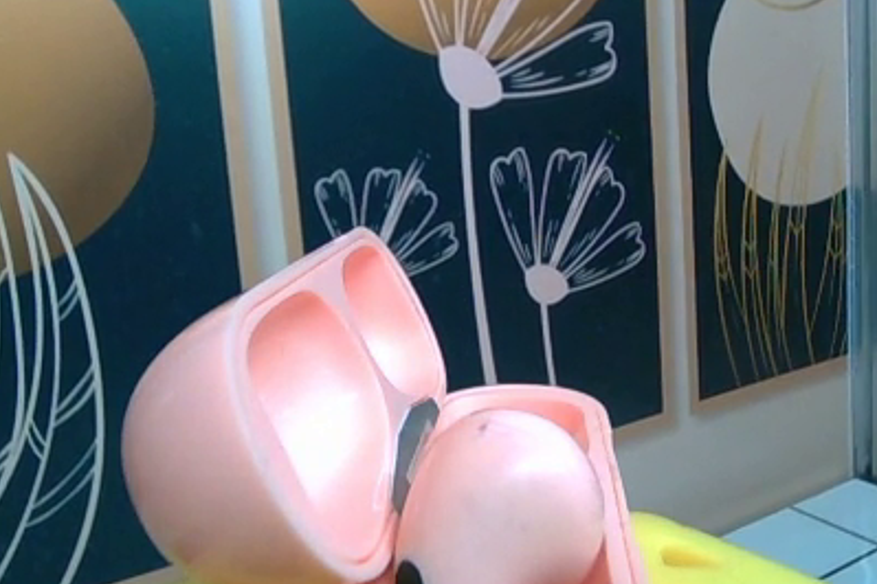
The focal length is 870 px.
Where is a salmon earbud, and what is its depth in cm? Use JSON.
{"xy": [502, 519], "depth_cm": 6.7}
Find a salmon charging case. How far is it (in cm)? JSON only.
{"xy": [267, 503], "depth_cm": 6.0}
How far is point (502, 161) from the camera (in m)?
0.652
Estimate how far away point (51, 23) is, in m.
0.489
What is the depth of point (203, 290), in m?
0.546
